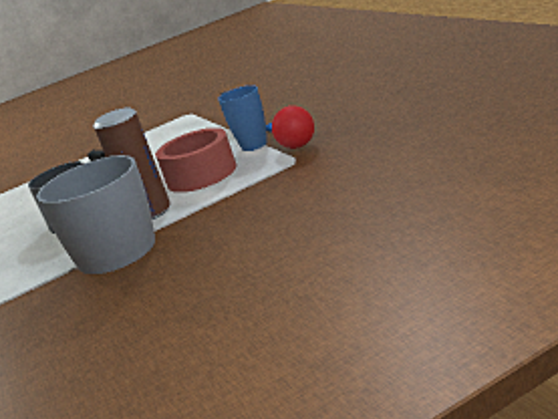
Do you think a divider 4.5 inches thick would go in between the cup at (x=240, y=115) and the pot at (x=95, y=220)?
Yes.
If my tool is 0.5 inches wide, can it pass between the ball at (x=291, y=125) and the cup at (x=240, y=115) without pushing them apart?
Yes.
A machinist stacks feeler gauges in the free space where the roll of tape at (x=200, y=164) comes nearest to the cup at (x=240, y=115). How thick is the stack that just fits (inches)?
About 0.7 inches.
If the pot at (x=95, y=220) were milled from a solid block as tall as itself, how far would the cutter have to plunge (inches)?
About 3.7 inches.
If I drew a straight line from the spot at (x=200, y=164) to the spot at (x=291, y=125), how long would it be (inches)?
About 5.0 inches.
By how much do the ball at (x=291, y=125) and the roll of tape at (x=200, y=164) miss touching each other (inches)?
About 2.3 inches.
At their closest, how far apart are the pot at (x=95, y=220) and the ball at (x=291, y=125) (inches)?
About 8.1 inches.
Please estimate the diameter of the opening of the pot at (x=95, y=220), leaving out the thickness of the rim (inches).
About 4.2 inches.
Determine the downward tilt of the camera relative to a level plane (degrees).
About 24°.
